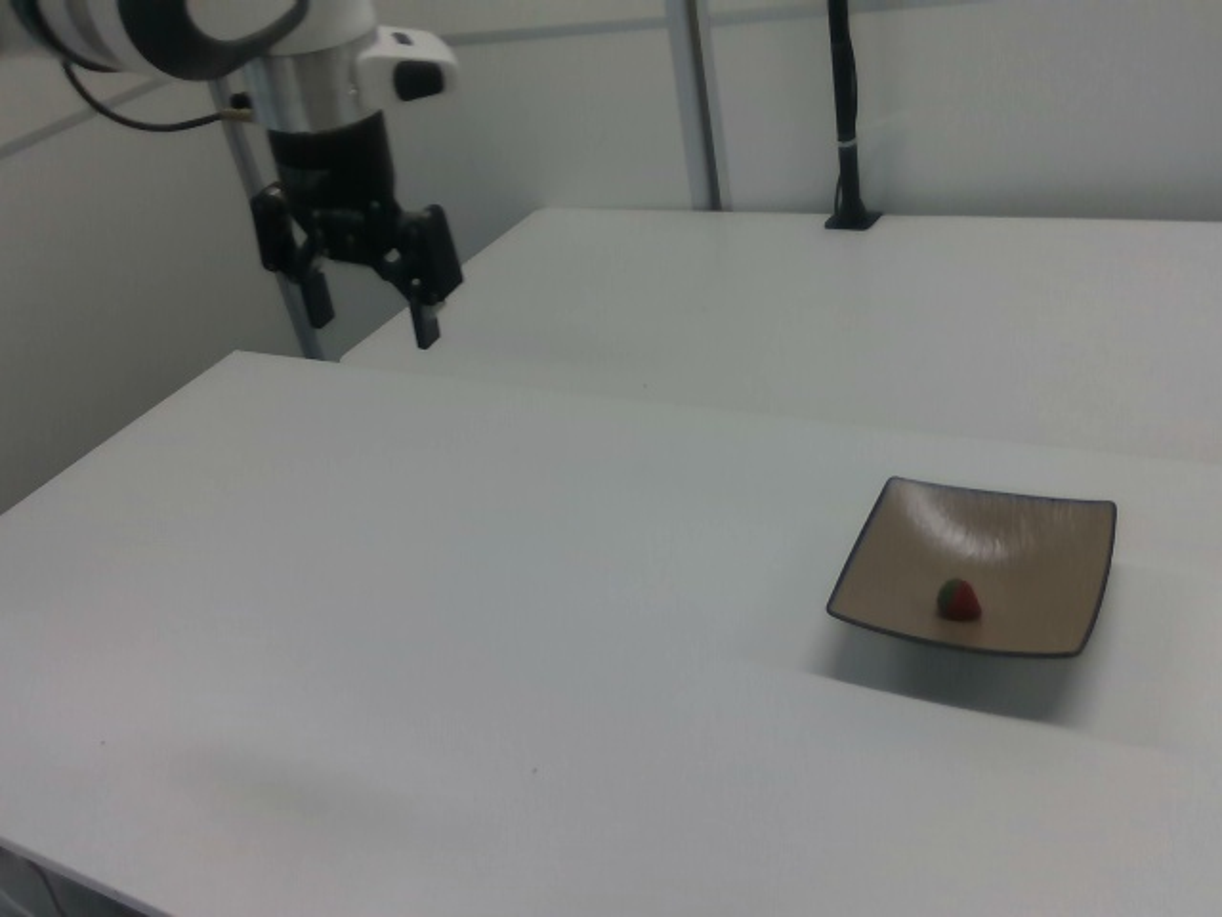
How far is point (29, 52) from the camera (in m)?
0.655
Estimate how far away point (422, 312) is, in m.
0.808
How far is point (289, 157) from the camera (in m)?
0.732
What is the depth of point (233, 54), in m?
0.621
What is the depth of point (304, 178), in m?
0.737
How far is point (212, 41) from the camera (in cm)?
60.5
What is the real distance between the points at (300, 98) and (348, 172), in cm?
5.7
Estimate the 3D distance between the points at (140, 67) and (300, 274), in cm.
22.7
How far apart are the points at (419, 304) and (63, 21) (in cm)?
27.3
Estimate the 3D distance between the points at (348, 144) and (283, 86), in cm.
5.3
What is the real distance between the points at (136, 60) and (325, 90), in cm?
11.9
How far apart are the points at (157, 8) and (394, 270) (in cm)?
23.8
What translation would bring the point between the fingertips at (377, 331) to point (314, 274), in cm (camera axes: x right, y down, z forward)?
-4.4, -4.1, -0.7
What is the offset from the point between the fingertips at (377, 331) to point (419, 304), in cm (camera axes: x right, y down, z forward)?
3.9, -1.3, -5.1
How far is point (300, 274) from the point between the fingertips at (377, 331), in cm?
6.7
